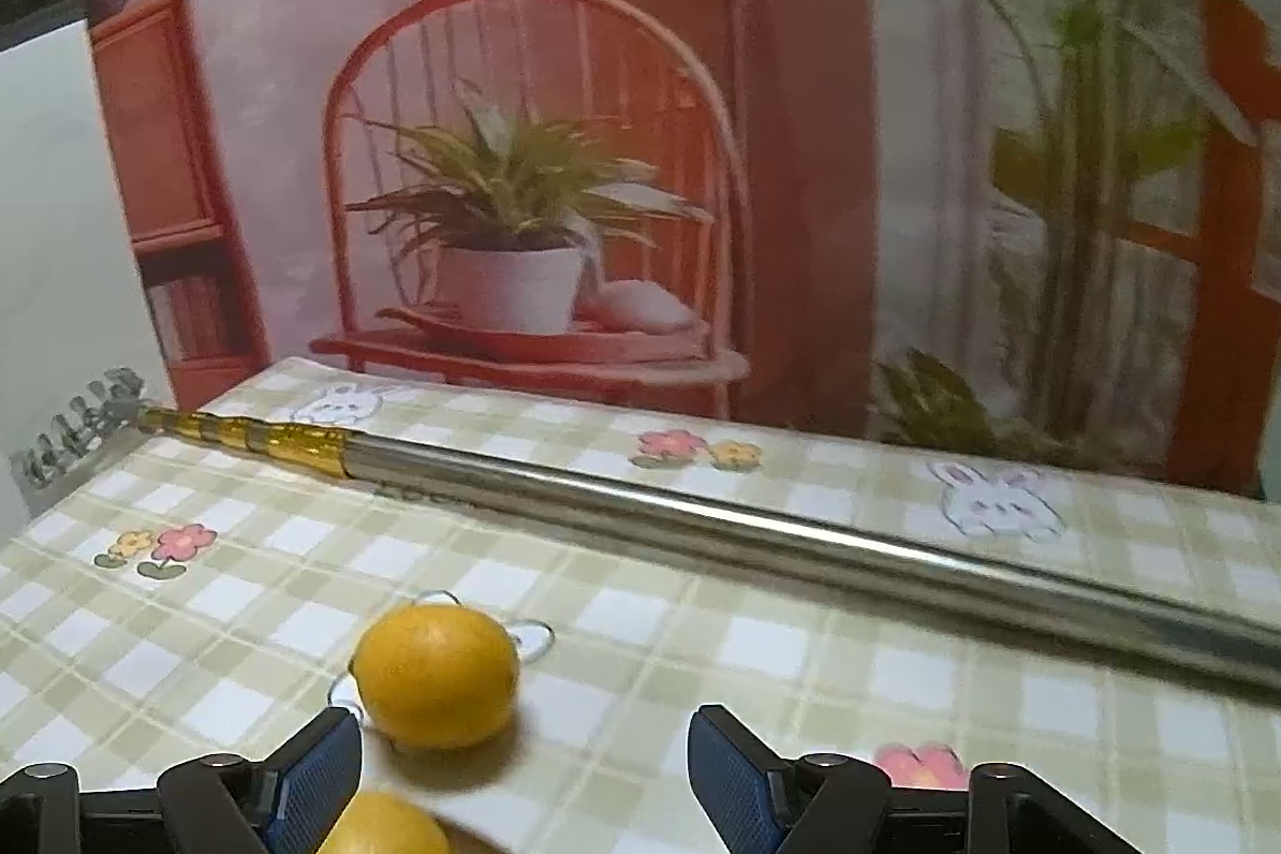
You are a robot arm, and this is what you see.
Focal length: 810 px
Question: To slide the lemon toward the centre of the photo, which side of it should you push on, left or right?
Answer: left

Question: If the camera panned left, would the lemon's distance from the centre of the view grow?
Answer: no

